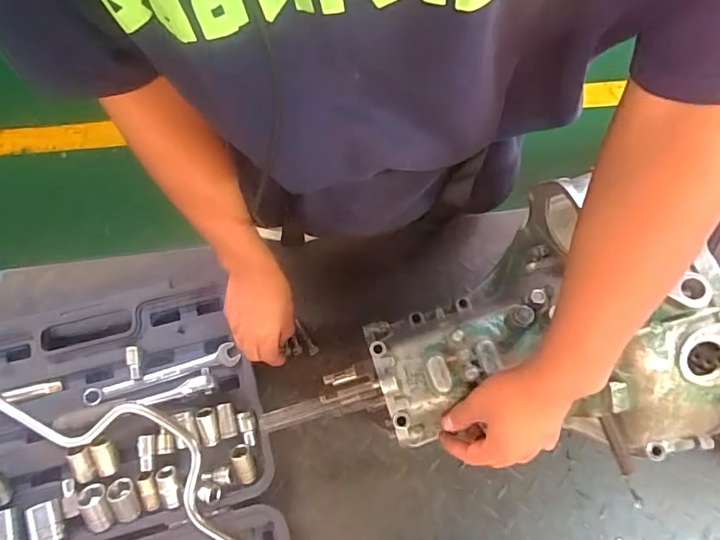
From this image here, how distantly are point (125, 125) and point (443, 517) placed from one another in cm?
56.2

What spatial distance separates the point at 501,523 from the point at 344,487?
0.641 ft

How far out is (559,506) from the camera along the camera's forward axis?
62.5 cm

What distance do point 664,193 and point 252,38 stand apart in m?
0.250

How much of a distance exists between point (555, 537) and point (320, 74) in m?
0.609

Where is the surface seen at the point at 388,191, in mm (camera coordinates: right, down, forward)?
(26, -74, 459)

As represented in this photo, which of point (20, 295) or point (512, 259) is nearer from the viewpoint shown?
point (512, 259)

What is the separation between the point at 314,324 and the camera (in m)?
0.651

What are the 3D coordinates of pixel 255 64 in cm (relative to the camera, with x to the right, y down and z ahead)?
(-6.2, -12.2, 28.4)

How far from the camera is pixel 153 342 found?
0.609 meters

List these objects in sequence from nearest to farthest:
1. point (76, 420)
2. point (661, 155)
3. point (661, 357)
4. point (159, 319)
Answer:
point (661, 155), point (661, 357), point (76, 420), point (159, 319)

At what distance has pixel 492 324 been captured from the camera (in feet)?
1.588

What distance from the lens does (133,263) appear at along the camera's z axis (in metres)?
0.656

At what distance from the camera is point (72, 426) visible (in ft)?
1.810

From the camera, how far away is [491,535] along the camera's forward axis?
60.4 cm

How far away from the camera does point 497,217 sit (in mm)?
705

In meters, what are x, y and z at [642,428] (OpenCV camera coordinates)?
(0.257, 0.144, 0.462)

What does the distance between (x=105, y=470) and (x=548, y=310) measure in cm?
52.6

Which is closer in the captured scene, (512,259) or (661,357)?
(661,357)

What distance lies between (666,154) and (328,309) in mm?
449

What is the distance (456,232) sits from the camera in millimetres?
708

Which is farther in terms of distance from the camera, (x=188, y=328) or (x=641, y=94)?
(x=188, y=328)

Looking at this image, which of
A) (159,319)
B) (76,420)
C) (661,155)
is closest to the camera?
(661,155)
